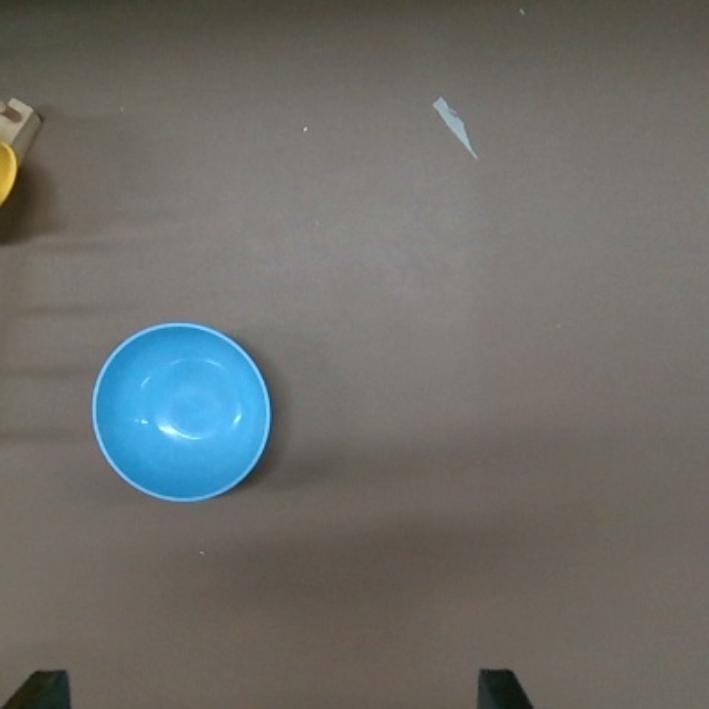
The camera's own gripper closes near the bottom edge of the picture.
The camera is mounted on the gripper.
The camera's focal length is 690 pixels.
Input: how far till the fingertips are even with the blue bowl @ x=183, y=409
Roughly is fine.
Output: Roughly 0.39 meters ahead of the tips.
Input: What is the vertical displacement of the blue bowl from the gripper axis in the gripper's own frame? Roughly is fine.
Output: Should be 0.04 meters up.
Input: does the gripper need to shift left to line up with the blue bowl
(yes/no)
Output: yes
